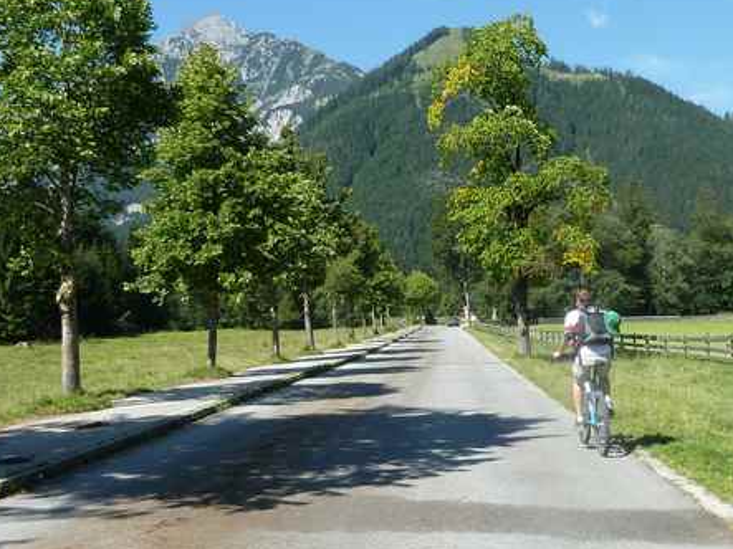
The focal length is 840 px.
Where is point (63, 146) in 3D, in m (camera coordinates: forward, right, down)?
(17.32, -5.86, -2.50)

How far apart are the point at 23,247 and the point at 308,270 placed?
17.0 m

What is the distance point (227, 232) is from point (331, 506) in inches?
719

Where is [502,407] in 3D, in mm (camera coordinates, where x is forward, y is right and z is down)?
(16780, 2747, 2684)

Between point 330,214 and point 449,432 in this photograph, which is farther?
point 330,214

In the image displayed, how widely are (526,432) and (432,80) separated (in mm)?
23359

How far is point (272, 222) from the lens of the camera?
2697cm

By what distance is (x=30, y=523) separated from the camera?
790 centimetres

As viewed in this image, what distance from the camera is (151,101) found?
19.2 meters

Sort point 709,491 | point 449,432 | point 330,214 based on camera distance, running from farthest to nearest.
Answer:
point 330,214 → point 449,432 → point 709,491

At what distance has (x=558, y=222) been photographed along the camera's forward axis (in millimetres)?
31604

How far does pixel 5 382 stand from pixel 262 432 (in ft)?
65.1

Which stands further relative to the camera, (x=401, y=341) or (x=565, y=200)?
(x=401, y=341)

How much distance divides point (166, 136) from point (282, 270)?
5405 mm

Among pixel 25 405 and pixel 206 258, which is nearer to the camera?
pixel 25 405

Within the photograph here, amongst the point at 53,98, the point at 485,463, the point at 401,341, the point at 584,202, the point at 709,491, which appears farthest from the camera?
the point at 401,341

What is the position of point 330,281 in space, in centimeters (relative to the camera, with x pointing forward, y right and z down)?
(5252, -213, 47)

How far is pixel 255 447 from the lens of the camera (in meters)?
12.1

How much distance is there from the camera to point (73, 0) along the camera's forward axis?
57.9 feet

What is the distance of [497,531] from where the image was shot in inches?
270

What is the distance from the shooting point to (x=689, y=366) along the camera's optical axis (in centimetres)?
2693

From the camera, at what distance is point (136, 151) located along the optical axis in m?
19.5

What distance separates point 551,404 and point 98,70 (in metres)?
11.4
